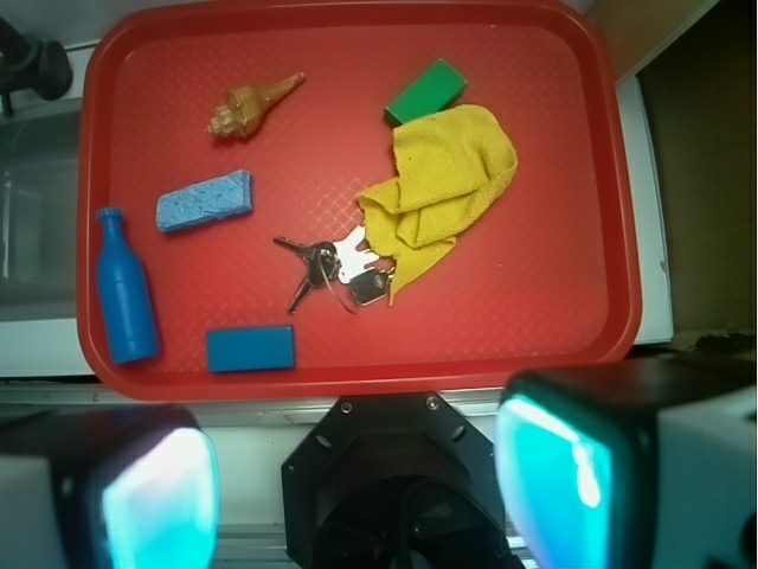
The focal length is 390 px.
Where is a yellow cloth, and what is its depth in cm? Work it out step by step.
Location: (456, 160)
Opposite edges: (371, 247), (490, 114)
Span in the image = √((490 - 371)² + (247 - 114)²) = 178 px
True span ≈ 12.7 cm
Depth = focal length × true span / span in the image = 390 × 12.7 / 178 = 27.8 cm
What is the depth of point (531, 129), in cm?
29.2
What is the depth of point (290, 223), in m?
0.284
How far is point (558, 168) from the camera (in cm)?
29.0
